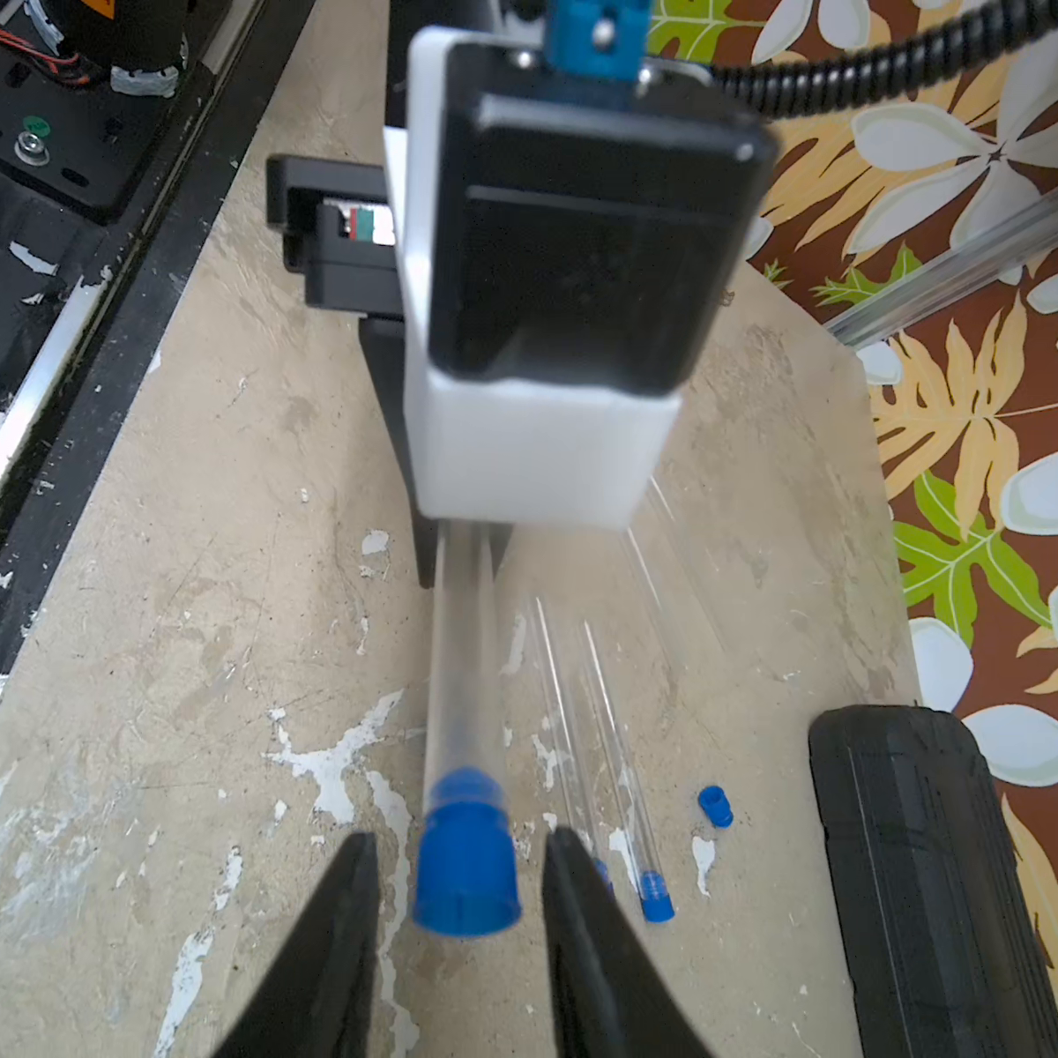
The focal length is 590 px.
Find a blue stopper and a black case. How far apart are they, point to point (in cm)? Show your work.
Blue stopper: at (465, 857), depth ≈ 9.2 cm
Black case: at (942, 945), depth ≈ 36.4 cm
Offset in the image plane ≈ 35.4 cm
Depth offset = 36.4 - 9.2 = 27.2 cm
Total distance = √(offset in the image plane² + depth offset²) = √(35.4² + 27.2²) = 44.6 cm
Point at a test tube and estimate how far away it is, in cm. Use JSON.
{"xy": [624, 780], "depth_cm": 35.4}
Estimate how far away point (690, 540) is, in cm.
45.5
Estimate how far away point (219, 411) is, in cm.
29.1
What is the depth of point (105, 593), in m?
0.243
